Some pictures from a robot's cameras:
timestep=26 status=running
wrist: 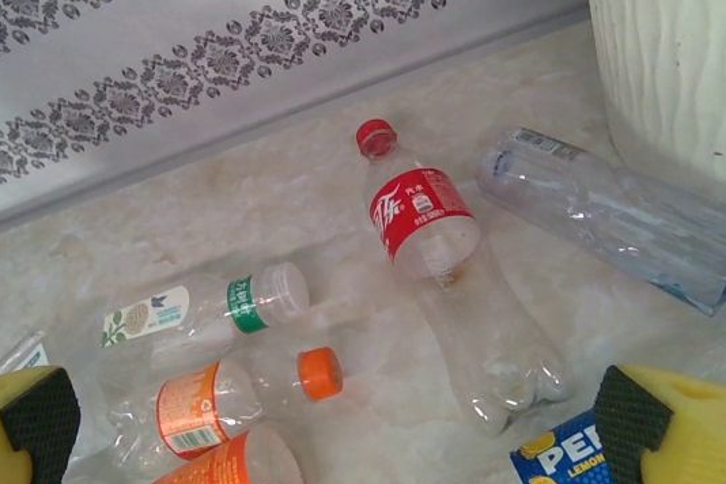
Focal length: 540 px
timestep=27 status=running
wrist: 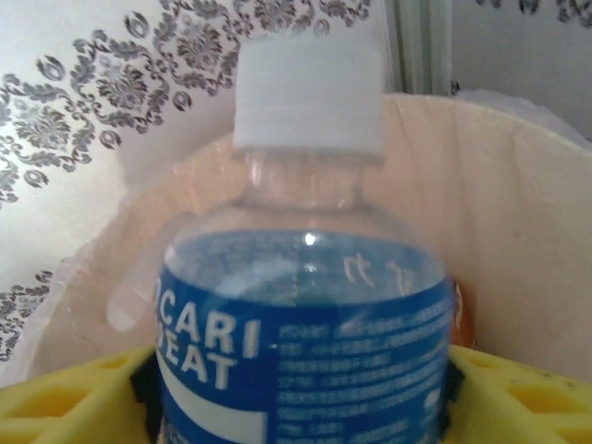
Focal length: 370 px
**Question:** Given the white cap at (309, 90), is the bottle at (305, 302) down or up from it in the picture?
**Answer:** down

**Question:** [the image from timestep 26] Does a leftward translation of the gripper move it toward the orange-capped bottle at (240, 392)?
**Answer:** yes

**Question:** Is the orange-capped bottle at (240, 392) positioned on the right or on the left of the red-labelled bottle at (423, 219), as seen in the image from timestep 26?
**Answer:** left

